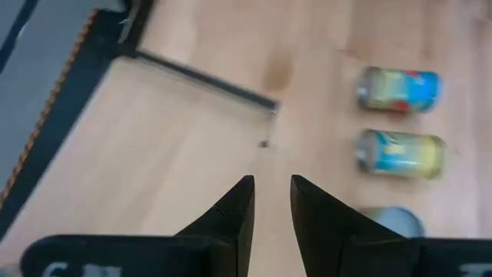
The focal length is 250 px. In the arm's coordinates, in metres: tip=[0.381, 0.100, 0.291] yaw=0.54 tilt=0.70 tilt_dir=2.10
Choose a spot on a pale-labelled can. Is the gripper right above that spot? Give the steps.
Pale-labelled can: at (402, 154)
Spot straight below the gripper: (253, 218)
Gap right in the image ~ 0.208 m
Gap up in the image ~ 0.082 m
Image right, in the arm's axes = (cos(yaw), sin(yaw)) = (cos(0.54), sin(0.54)) = (0.858, 0.514)
Image up, in the arm's axes = (-sin(yaw), cos(yaw)) = (-0.514, 0.858)
Move = gap right * image right + gap up * image up = 0.208 * (0.858, 0.514) + 0.082 * (-0.514, 0.858) = (0.136, 0.177) m
New position = tip + move = (0.381, 0.100) + (0.136, 0.177) = (0.517, 0.277) m
Distance to move = sqrt(0.136**2 + 0.177**2) = 0.223 m
Lined up (within 0.02 m)? 0.223 >= 0.02, so no
